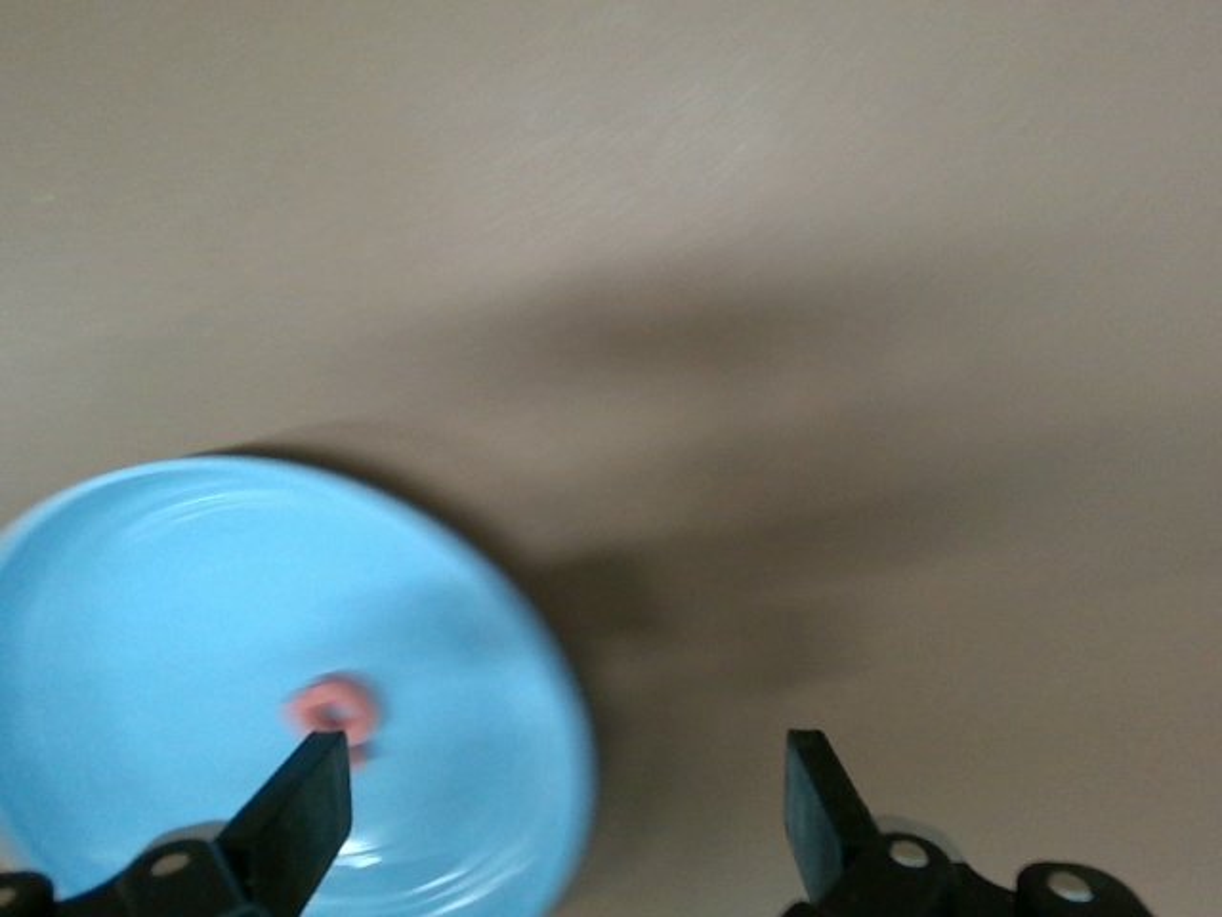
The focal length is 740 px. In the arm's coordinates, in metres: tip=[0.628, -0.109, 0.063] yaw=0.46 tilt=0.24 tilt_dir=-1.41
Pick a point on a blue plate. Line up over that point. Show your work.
Blue plate: pixel (180, 593)
Spot straight below the gripper: (601, 586)
Error right in the picture ≈ -0.137 m
Error up in the picture ≈ -0.001 m
Picture right, in the arm's axes = (cos(yaw), sin(yaw)) = (cos(0.46), sin(0.46)) = (0.896, 0.444)
Picture up, in the arm's axes = (-sin(yaw), cos(yaw)) = (-0.444, 0.896)
Move = error right · picture right + error up · picture up = -0.137 · (0.896, 0.444) + (-0.001) · (-0.444, 0.896) = (-0.122, -0.062) m
Goal = tip + move = (0.628, -0.109) + (-0.122, -0.062) = (0.506, -0.171) m
Distance to move = √((-0.122)² + (-0.062)²) = 0.137 m
Lined up to begin with (within 0.02 m)? 0.137 ≥ 0.02, so no
